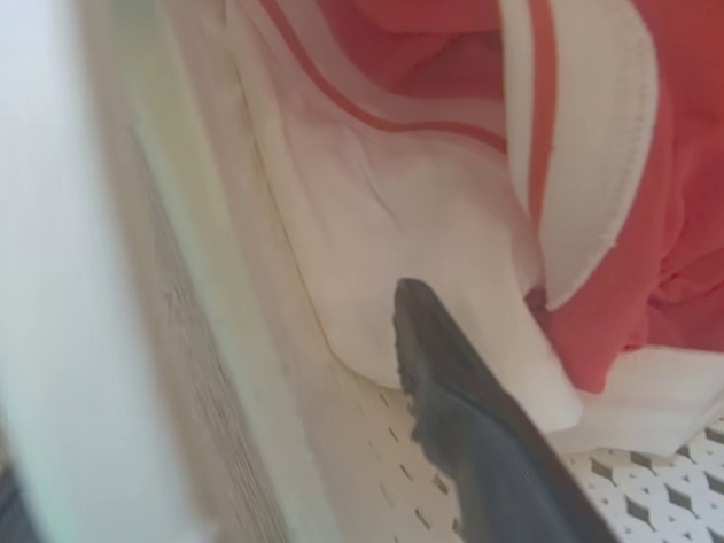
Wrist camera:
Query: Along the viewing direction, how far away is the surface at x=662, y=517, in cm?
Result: About 16.0 cm from the camera.
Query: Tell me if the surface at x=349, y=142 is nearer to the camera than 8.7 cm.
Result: No
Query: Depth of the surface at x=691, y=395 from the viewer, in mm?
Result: Close to 162 mm.
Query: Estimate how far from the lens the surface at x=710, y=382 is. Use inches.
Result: Around 6.4 in.
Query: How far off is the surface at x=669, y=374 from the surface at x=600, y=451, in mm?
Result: Roughly 31 mm in a straight line.
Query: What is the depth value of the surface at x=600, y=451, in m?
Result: Approximately 0.173 m.
